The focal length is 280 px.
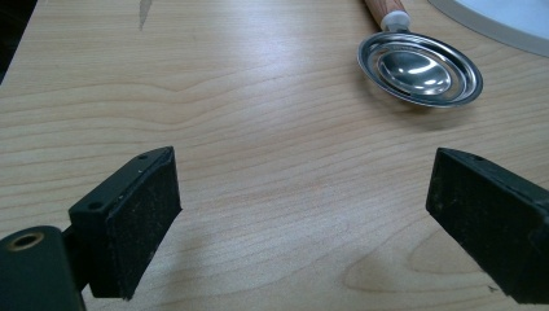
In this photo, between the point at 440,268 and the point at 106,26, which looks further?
the point at 106,26

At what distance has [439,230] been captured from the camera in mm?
122

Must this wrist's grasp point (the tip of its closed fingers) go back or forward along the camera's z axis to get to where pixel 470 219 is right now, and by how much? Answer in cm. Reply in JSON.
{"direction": "back", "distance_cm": 3.3}

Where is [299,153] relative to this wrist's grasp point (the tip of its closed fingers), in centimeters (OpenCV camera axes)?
(0.3, -0.3, 2.9)

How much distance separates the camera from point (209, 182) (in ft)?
0.421

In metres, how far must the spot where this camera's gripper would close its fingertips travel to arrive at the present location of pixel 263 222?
0.031

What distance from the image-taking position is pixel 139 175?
0.072 metres

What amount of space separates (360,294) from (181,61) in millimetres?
160

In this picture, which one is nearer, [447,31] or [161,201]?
[161,201]

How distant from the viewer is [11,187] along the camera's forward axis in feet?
0.396

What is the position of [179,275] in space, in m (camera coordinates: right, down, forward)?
(-0.036, 0.045, 0.104)

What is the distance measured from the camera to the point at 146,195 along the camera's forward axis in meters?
0.073

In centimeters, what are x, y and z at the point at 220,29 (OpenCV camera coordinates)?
(-3.8, -9.0, 19.9)

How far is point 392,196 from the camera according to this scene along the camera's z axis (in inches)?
5.12

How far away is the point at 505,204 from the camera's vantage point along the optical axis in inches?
2.66

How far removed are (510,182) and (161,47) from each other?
0.628 ft

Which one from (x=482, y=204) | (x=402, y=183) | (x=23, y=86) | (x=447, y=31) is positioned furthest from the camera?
(x=447, y=31)

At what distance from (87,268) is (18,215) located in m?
0.083

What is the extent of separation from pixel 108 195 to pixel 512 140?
19.6 cm

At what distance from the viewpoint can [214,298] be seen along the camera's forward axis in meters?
0.101

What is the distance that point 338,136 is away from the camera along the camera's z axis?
0.149 metres

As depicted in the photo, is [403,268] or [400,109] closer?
[403,268]

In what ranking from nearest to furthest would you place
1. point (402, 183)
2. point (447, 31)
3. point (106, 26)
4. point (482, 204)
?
1. point (482, 204)
2. point (402, 183)
3. point (106, 26)
4. point (447, 31)

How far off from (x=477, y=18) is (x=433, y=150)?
0.488 ft

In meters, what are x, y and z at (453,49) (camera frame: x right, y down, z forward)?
(0.116, -0.068, 0.180)

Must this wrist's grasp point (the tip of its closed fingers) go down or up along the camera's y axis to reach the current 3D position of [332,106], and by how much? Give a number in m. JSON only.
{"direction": "up", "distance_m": 0.030}
